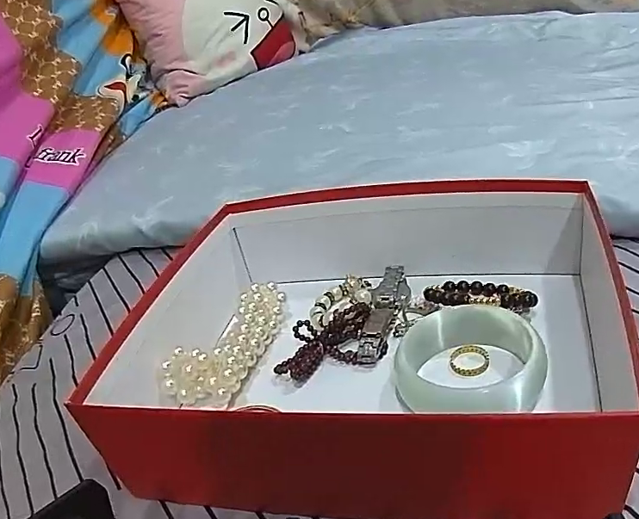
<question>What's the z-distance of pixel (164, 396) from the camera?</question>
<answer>27.0 cm.</answer>
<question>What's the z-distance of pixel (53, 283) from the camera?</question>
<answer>54.0 cm.</answer>
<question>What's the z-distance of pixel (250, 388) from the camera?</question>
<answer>27.9 cm.</answer>
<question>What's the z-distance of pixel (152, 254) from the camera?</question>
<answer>47.3 cm.</answer>
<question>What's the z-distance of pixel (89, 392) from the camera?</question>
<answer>22.3 cm.</answer>
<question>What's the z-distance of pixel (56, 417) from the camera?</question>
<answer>30.5 cm.</answer>
